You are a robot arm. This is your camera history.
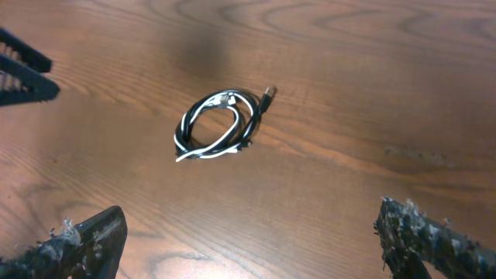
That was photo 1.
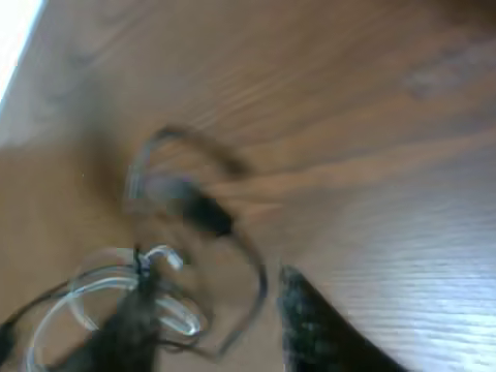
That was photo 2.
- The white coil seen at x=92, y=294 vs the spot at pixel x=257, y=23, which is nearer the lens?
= spot at pixel x=257, y=23
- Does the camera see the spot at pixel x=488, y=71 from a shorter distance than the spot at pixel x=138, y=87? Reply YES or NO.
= YES.
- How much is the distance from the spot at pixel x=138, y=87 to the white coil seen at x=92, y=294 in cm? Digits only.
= 37.5
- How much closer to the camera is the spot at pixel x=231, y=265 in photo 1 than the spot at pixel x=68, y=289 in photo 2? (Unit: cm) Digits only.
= 26.7
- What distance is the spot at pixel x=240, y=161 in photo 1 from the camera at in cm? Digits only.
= 39.1
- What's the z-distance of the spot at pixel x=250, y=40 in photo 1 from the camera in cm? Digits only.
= 46.6
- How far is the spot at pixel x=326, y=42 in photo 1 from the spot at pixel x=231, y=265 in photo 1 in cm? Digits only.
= 38.1
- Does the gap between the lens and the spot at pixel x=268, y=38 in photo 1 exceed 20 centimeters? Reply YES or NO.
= YES.
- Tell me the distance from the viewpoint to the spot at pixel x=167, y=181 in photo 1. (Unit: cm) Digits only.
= 40.7
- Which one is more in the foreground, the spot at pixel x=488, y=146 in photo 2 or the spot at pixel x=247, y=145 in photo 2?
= spot at pixel x=488, y=146 in photo 2
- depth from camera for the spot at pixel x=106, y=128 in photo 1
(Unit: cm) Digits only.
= 47.4
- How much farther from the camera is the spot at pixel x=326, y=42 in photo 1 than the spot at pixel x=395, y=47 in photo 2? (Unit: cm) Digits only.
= 24.8
